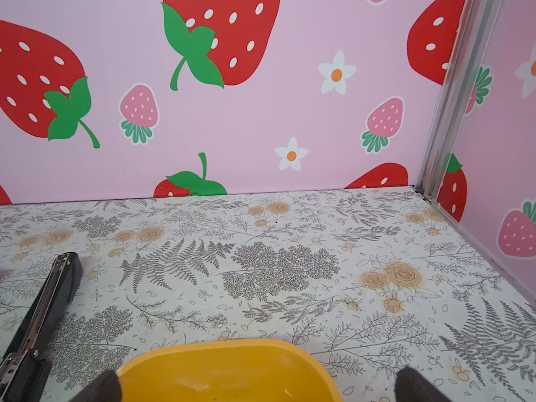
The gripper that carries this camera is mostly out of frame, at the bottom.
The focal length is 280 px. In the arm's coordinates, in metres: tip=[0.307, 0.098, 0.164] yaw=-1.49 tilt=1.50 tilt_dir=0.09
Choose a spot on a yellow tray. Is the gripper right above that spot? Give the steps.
Yellow tray: pixel (180, 383)
Where the gripper would land: below the picture
Gap right in the picture ≈ -0.064 m
Gap up in the picture ≈ 0.073 m
Picture right, in the arm's axes = (cos(yaw), sin(yaw)) = (cos(-1.49), sin(-1.49)) = (0.081, -0.997)
Picture up, in the arm's axes = (-sin(yaw), cos(yaw)) = (0.997, 0.081)
Move = gap right × picture right + gap up × picture up = -0.064 × (0.081, -0.997) + 0.073 × (0.997, 0.081) = (0.068, 0.070) m
Target = tip + move = (0.307, 0.098) + (0.068, 0.070) = (0.375, 0.168) m
Length of the move = √(0.068² + 0.070²) = 0.098 m
Lined up (within 0.02 m)? 0.098 ≥ 0.02, so no
